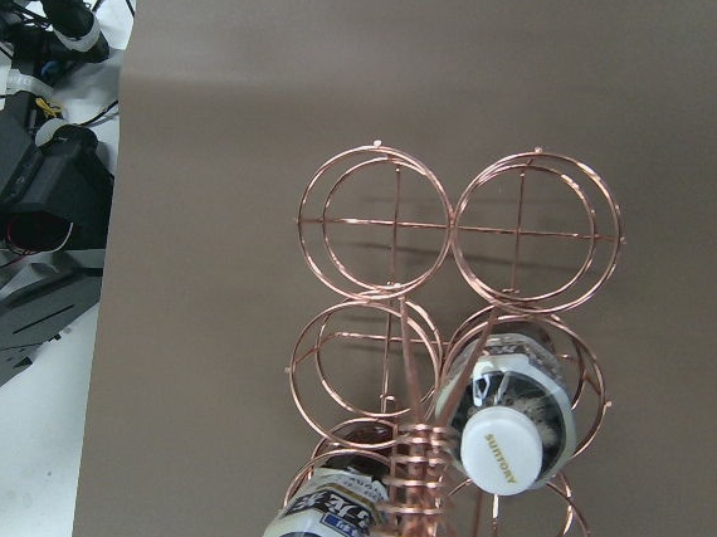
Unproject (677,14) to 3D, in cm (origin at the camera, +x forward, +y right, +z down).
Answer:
(44.0, 24.0, -19.1)

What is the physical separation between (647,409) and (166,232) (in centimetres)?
39.4

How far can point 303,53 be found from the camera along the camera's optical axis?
468 millimetres

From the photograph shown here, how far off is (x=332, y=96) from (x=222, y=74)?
9.3cm

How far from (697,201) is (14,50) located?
2.013 ft

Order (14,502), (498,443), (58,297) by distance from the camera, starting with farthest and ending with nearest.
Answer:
(14,502) > (58,297) > (498,443)

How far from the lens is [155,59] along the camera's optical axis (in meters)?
0.48

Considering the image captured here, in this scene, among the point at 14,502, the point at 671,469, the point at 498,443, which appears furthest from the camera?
the point at 14,502

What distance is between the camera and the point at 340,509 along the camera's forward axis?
28.9cm

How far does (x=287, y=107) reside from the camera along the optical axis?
1.534 ft

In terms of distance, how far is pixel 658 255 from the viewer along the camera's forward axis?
1.428ft

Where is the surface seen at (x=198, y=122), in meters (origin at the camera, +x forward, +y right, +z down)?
(0.474, -0.130, -0.119)

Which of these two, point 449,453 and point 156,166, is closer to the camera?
point 449,453

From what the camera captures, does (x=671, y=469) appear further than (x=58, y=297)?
No

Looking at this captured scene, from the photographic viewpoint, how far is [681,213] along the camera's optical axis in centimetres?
43.5

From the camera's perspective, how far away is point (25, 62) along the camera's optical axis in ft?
1.82

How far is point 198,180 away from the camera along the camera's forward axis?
47.3 centimetres

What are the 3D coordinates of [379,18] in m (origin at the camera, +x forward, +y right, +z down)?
(0.463, 0.016, -0.198)

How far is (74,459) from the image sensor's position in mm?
554

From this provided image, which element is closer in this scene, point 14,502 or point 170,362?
point 170,362

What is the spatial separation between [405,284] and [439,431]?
0.19m

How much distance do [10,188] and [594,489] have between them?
495mm

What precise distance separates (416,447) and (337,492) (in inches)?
2.93
